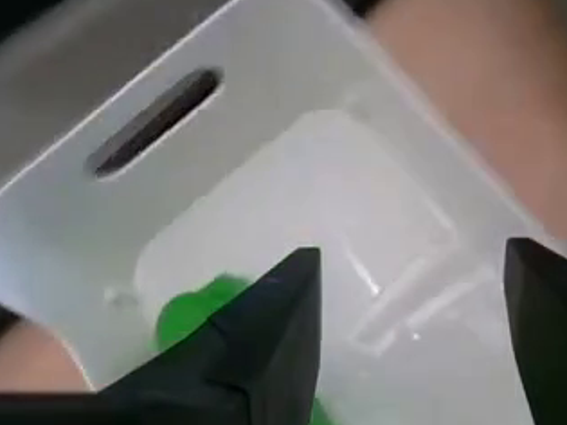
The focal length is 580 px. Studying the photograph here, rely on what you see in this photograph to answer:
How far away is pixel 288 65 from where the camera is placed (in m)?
0.223

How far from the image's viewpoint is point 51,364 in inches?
10.72

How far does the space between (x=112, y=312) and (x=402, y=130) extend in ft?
0.458

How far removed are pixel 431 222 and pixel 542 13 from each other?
10.3 centimetres

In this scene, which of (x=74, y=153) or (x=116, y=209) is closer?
(x=74, y=153)

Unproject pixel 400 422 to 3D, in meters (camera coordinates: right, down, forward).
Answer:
(0.044, 0.079, 0.220)

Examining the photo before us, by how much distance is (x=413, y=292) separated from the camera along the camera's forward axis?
0.748 ft

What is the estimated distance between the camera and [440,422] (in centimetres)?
21.5

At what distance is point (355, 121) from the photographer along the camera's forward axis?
0.817ft

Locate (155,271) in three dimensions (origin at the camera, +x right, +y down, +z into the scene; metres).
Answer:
(-0.055, 0.025, 0.263)

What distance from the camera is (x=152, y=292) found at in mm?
262

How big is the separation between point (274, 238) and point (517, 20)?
0.141 meters

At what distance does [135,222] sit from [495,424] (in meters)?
0.163

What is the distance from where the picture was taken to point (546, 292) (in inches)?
3.18

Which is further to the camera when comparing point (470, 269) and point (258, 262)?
point (258, 262)

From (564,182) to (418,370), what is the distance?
9.3cm

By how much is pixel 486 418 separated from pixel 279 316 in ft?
0.530

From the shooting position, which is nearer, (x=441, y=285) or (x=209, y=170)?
(x=441, y=285)

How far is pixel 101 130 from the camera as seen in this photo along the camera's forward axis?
210 millimetres

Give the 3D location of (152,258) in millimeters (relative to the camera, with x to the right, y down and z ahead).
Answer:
(-57, 20, 264)

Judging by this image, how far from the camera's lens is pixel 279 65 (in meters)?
0.222
